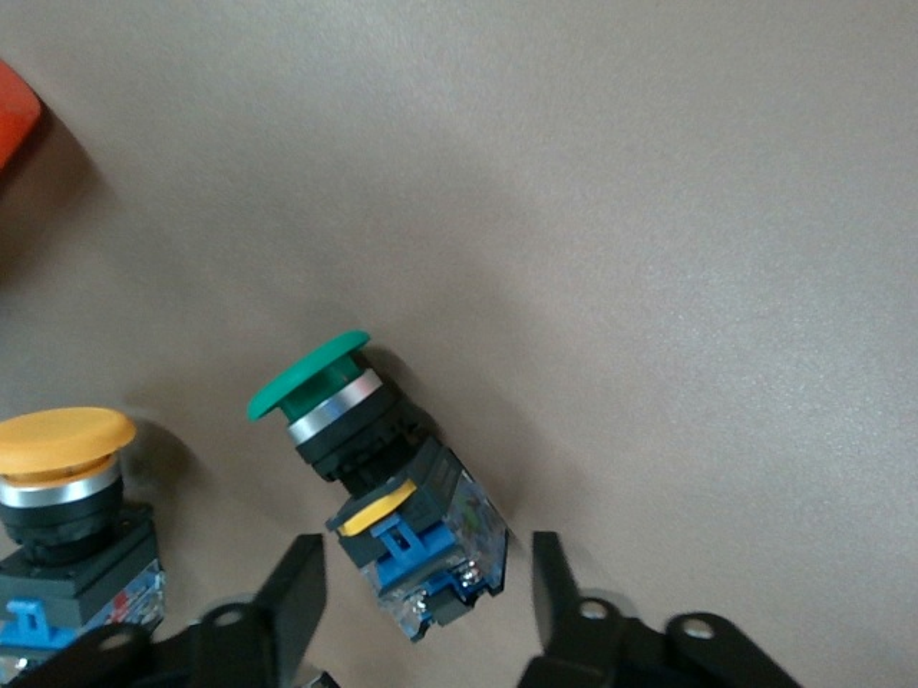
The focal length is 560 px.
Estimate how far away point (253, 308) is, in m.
0.170
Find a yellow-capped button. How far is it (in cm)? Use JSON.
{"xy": [65, 502], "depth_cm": 15.4}
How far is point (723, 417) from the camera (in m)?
0.158
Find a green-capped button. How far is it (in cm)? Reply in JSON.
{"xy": [376, 488], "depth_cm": 14.4}
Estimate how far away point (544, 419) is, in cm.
16.5
